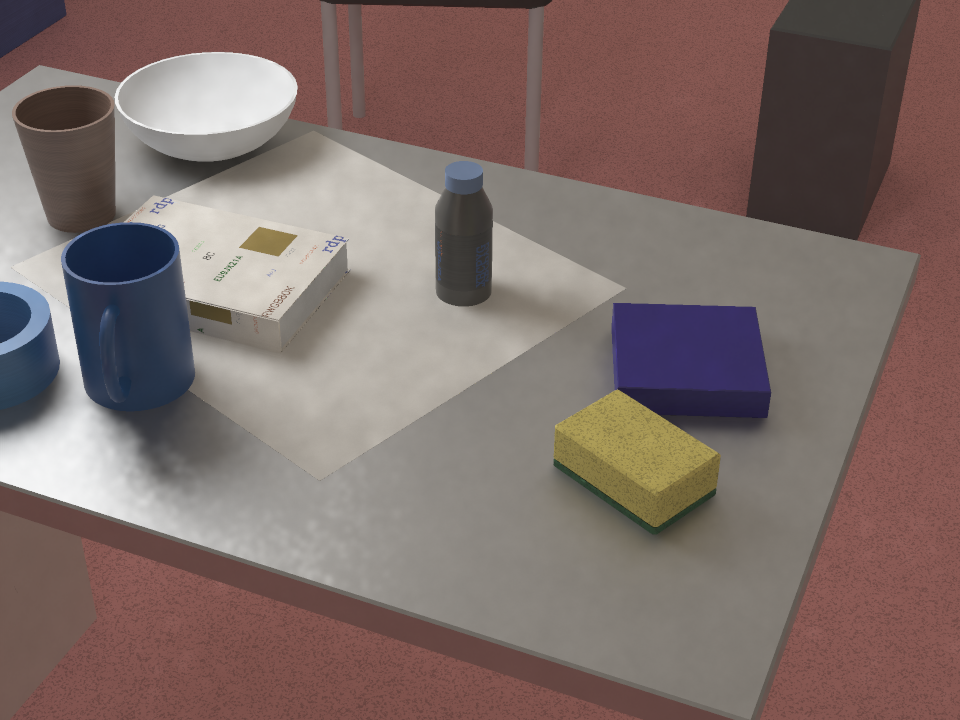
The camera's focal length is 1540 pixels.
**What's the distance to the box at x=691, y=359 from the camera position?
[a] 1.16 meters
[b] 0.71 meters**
a

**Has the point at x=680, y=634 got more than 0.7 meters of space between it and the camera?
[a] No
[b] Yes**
b

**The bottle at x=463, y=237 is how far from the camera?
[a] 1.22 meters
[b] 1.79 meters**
a

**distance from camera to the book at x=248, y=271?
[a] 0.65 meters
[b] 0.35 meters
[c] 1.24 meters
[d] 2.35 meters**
c

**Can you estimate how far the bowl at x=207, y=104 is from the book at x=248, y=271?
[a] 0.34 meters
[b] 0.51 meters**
a

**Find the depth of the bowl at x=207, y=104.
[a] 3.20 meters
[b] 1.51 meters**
b

